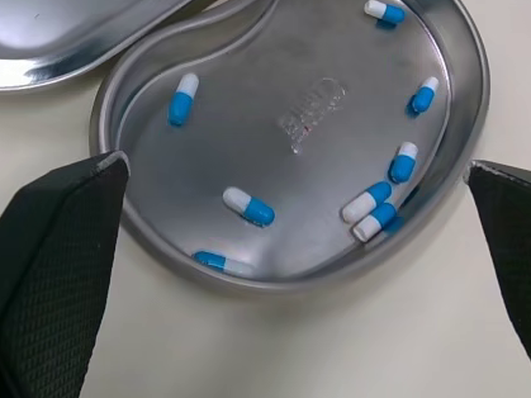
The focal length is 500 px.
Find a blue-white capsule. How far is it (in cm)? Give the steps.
Position in the image: (238, 202)
Edge pixels: (226, 191), (271, 222)
Apparent size = sqrt((271 - 226)^2 + (222 - 191)^2) = 55 px
Actual size ≈ 2.0 cm
Distance = focal length * actual size / apparent size = 500 * 2.0 / 55 = 18.2 cm
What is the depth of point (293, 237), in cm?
18.3
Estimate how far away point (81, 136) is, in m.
0.18
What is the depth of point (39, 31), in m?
0.19
